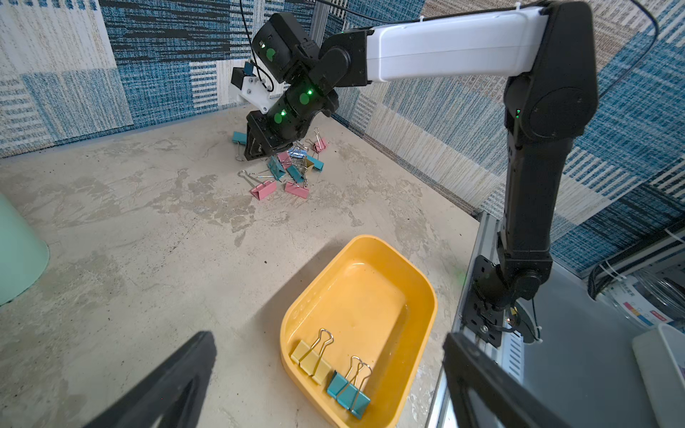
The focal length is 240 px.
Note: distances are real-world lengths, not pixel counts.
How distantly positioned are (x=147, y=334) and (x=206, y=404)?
10.8 centimetres

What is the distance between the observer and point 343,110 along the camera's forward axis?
843mm

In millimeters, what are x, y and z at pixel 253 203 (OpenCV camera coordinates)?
(-154, -6, 473)

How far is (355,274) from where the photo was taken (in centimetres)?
43.6

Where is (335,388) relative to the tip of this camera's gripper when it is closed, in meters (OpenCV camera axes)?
(0.005, 0.164, 0.207)

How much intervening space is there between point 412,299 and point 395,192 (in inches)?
11.89

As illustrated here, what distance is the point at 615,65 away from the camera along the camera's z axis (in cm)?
45.7

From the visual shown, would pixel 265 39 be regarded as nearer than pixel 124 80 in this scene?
Yes

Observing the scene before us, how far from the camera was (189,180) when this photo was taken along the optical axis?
462 mm

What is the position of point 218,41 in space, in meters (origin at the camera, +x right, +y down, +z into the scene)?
(-0.268, -0.370, 0.569)

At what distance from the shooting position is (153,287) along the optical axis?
0.327 m

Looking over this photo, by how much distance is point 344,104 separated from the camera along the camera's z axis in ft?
2.735

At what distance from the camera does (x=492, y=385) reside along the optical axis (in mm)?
69

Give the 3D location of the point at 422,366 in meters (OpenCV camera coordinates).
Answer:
(0.140, 0.229, 0.366)

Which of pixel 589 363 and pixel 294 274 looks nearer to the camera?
pixel 294 274

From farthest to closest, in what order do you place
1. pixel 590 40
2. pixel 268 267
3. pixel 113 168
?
pixel 113 168, pixel 268 267, pixel 590 40

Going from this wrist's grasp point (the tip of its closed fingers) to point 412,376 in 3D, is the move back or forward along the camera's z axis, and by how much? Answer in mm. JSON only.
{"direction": "forward", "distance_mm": 190}

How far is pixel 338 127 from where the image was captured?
0.780 m

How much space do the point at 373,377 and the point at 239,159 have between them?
0.467 meters

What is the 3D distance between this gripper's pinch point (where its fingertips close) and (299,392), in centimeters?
26.8

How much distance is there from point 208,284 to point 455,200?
688 mm

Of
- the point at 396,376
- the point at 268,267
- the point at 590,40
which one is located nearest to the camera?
the point at 590,40

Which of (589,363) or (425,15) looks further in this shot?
(425,15)

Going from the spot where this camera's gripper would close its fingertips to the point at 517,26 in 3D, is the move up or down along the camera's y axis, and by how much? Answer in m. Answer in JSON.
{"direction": "up", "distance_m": 0.228}

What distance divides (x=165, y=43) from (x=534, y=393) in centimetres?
89.8

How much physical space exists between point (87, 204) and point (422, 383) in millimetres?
567

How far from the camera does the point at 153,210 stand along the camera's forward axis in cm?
39.9
